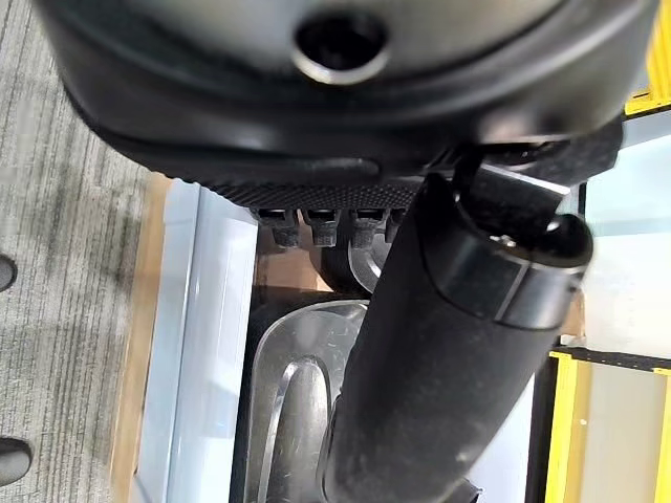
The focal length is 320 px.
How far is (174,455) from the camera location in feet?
0.60

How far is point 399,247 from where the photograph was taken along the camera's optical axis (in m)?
0.07

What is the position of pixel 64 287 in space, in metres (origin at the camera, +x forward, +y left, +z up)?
(0.475, 0.430, -0.030)

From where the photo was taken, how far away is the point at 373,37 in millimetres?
43

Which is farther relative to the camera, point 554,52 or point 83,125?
point 83,125

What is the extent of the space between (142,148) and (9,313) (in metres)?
0.59

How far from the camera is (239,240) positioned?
0.18m

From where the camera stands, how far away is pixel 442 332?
0.07m

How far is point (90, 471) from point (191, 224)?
573 mm

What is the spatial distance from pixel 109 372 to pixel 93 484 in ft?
0.58

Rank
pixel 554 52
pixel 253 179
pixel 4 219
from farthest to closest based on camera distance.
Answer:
pixel 4 219
pixel 253 179
pixel 554 52

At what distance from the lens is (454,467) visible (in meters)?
0.08

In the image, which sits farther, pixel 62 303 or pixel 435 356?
pixel 62 303

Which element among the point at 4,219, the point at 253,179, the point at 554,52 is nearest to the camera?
the point at 554,52

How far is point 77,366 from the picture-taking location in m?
0.49

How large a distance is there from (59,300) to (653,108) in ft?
3.68

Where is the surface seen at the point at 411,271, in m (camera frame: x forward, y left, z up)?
(0.068, -0.013, -0.001)

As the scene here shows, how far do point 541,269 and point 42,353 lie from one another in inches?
25.36

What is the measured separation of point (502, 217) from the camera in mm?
62

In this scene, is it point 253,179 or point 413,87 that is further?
point 253,179

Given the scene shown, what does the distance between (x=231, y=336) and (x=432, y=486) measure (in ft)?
0.44

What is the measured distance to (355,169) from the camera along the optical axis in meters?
0.06

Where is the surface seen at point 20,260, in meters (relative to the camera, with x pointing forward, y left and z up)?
(0.444, 0.468, 0.010)
